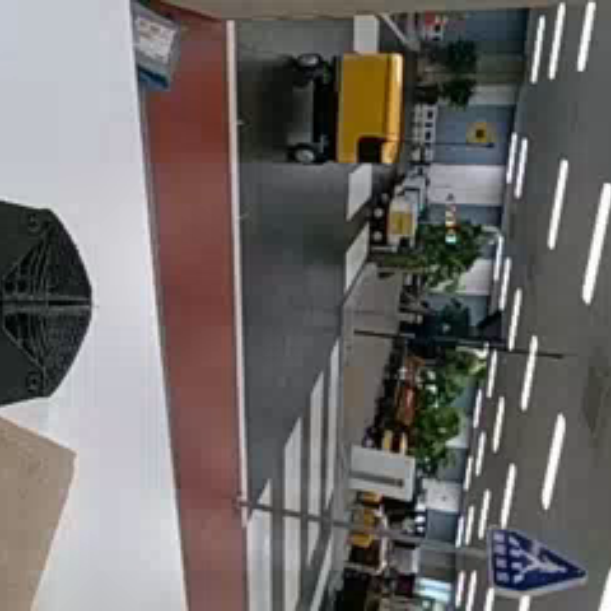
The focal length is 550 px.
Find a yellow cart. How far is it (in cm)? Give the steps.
Location: (370, 108)
Edges: (346, 57), (346, 161)
Apparent size = 161 - 57 = 104 px
Real size: about 69.5 cm
Distance from the camera = focal length * real size / apparent size = 550 * 69.5 / 104 = 367.5 cm
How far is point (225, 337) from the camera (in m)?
3.182
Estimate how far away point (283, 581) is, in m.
5.084
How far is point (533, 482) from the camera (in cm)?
752.4
